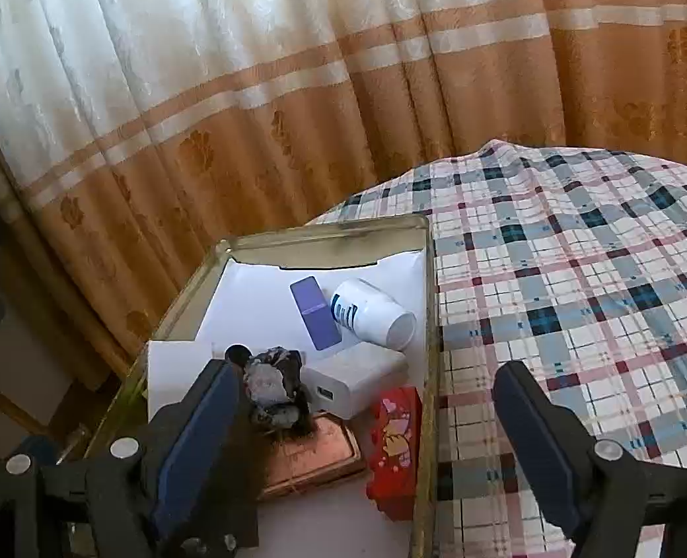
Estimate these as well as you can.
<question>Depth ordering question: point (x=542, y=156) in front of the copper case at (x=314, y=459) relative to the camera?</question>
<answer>No</answer>
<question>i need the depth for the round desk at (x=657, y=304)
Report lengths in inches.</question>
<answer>8.8 inches</answer>
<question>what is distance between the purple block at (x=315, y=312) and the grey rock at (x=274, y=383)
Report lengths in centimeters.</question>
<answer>7.0 centimeters</answer>
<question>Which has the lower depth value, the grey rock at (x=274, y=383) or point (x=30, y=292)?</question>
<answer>The grey rock at (x=274, y=383)</answer>
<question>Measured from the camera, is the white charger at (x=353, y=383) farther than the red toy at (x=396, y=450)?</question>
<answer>Yes</answer>
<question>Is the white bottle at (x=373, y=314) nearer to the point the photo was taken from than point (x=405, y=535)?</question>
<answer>No</answer>
